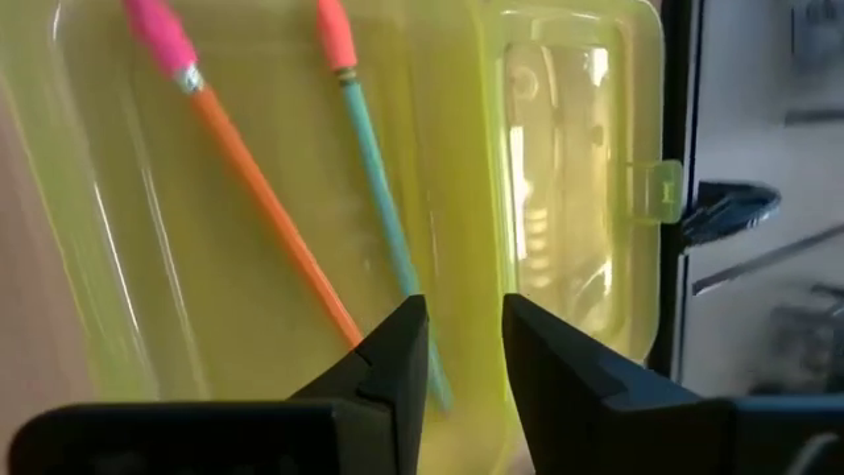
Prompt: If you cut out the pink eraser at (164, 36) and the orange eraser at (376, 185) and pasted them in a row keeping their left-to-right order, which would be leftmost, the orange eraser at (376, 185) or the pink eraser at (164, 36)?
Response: The pink eraser

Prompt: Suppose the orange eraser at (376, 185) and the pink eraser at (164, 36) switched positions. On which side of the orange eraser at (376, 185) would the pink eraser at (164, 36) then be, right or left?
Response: Right

